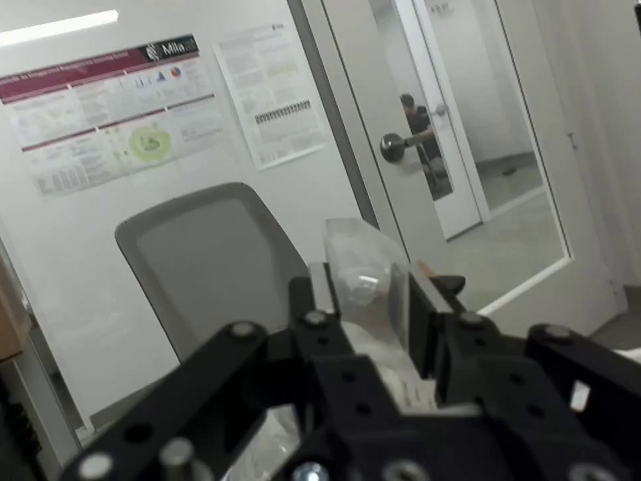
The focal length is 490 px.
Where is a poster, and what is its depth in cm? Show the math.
Location: (115, 112)
Edge pixels: (17, 139), (211, 88)
Size in the image = √((211 - 17)² + (139 - 88)²) = 201 px
Real size ≈ 77.8 cm
Distance = focal length × real size / size in the image = 490 × 77.8 / 201 = 189.7 cm
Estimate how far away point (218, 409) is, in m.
0.100
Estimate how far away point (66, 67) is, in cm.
186.6
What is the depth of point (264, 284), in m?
1.166
